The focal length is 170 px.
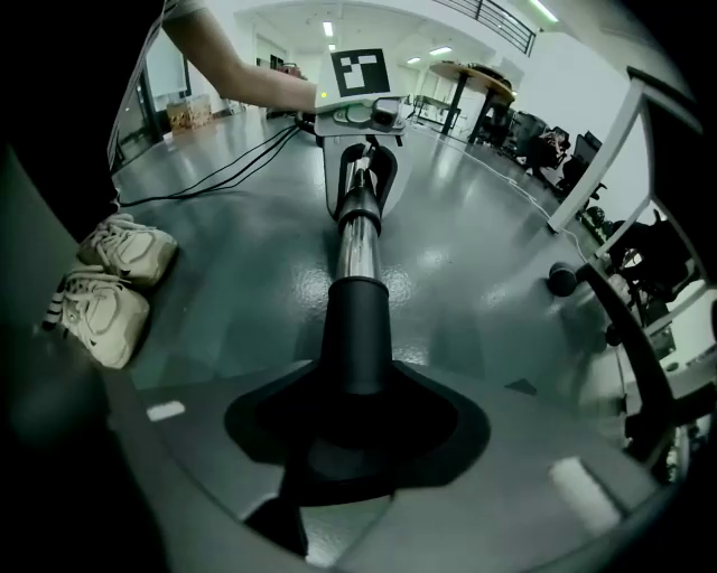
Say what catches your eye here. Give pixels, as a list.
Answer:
- black nozzle [359,326]

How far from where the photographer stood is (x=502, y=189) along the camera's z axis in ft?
1.804

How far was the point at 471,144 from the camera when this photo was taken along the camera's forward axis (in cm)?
138.0

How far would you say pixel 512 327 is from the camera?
194 millimetres

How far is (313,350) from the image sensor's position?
156 millimetres

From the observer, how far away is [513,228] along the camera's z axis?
13.90 inches

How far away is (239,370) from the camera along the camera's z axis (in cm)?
14.1
